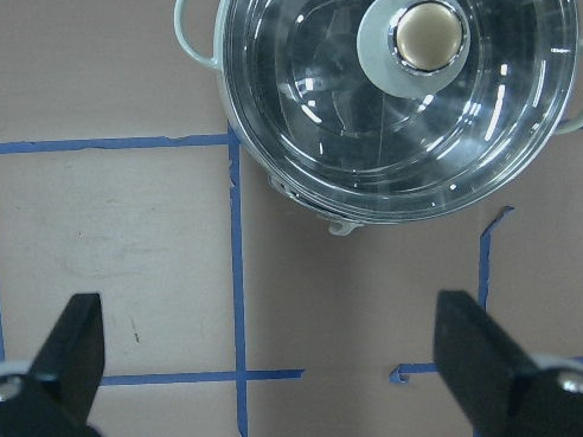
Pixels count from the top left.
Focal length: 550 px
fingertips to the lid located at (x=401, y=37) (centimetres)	21.2
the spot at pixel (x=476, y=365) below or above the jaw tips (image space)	below
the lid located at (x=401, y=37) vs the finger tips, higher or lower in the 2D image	higher
